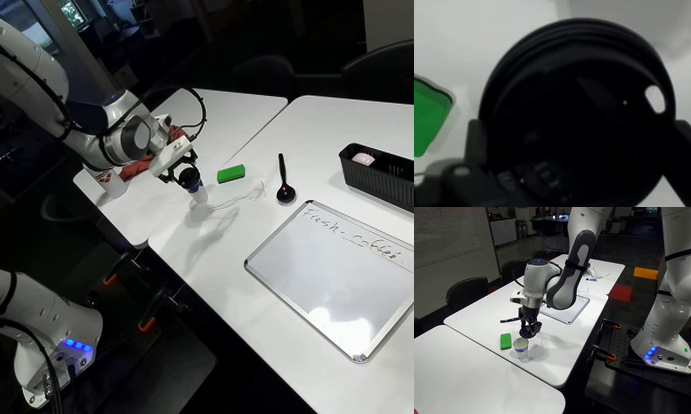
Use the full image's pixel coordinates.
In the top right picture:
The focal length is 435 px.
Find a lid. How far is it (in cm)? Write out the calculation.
Position in the image: (580, 123)
Edge pixels: (506, 54), (658, 181)
Size in pixels = sqrt((658 - 506)^2 + (181 - 54)^2) = 198 px
Actual size: about 7.7 cm
Depth = focal length * actual size / size in pixels = 435 * 7.7 / 198 = 16.9 cm
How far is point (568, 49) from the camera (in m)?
0.158
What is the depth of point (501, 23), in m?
0.300
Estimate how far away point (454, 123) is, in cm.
34.4
